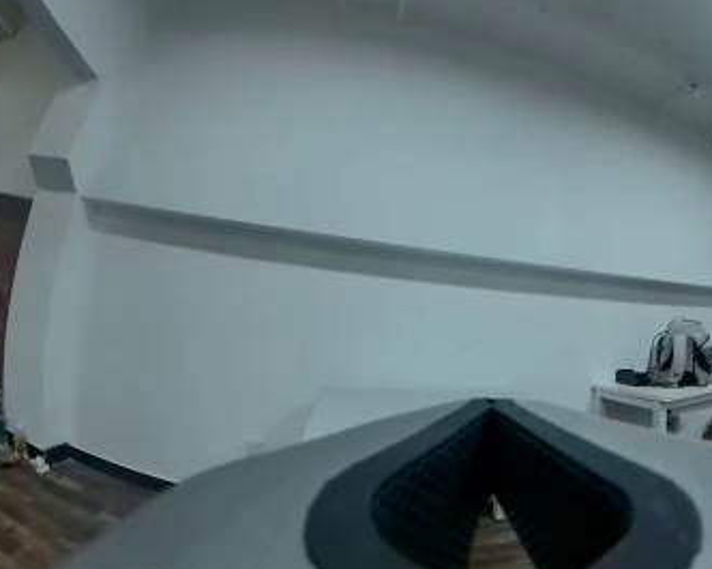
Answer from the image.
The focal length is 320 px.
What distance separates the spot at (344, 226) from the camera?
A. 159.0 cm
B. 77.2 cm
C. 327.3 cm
A

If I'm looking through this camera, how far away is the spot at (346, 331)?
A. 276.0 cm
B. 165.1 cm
B

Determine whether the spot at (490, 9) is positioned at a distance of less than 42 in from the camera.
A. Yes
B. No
B

